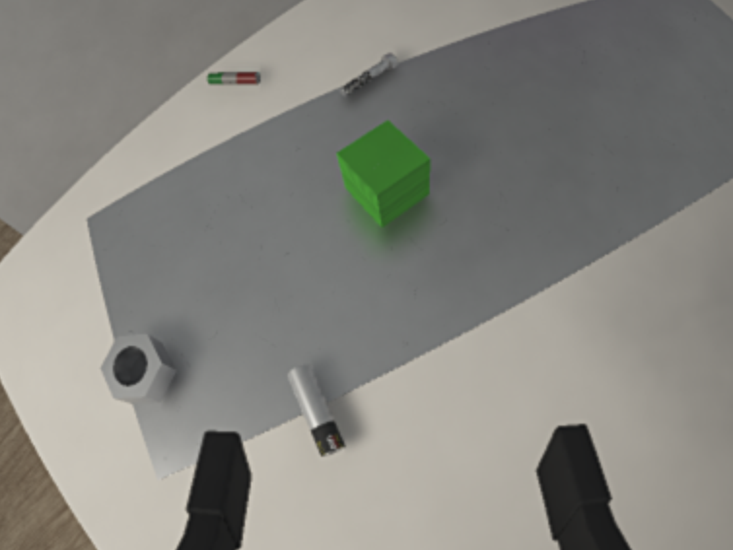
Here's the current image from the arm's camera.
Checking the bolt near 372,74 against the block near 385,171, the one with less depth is the block.
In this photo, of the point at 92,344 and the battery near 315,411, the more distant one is the point at 92,344.
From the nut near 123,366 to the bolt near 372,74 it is 26.7 centimeters.
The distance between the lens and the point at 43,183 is 63.5 centimeters.
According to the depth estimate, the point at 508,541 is 23.3 centimeters from the camera.
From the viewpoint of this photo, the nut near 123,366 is 28.2 centimeters away.
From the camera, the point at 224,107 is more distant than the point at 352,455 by 10.9 centimeters.
